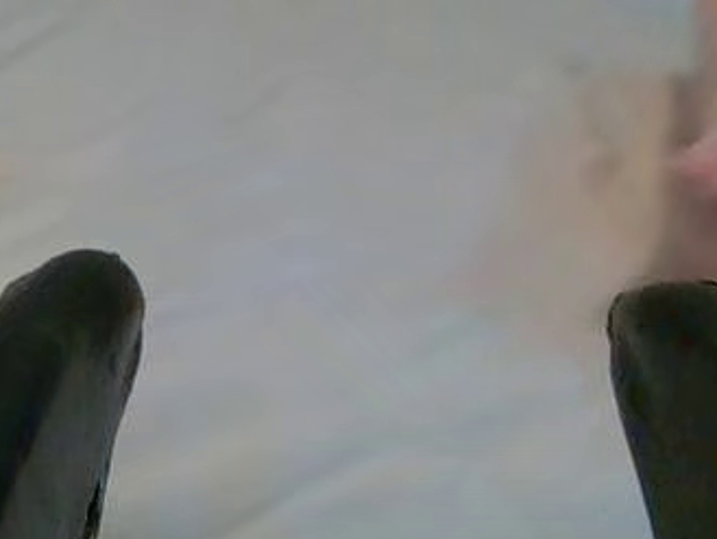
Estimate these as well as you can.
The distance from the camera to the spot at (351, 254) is 17.1 inches.
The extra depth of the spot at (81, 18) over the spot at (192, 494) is 10.7 inches.
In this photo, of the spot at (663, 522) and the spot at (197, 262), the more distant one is the spot at (197, 262).
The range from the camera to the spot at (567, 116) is 24.0 inches.
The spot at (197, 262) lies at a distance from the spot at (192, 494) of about 4.7 inches.
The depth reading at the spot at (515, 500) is 13.5 inches.
